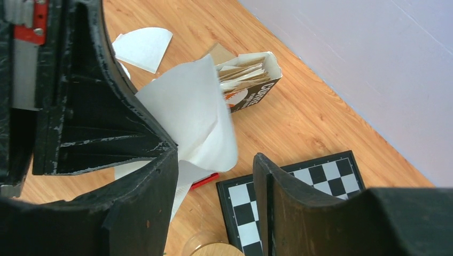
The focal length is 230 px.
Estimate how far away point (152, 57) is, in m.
0.520
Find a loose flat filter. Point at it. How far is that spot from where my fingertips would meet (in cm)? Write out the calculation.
Where the fingertips would meet: pixel (215, 154), depth ≈ 14.9 cm
Loose flat filter: pixel (143, 46), depth ≈ 52.3 cm
Forward = object depth - fingertip depth = 52.3 - 14.9 = 37.4 cm
Right of the fingertips ≈ -17.9 cm
Down from the fingertips ≈ -20.2 cm
Straight-line distance = √(forward² + right² + down²) = √(37.4² + (-17.9)² + (-20.2)²) = 46.1 cm
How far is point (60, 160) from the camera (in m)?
0.125
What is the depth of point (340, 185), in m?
0.489
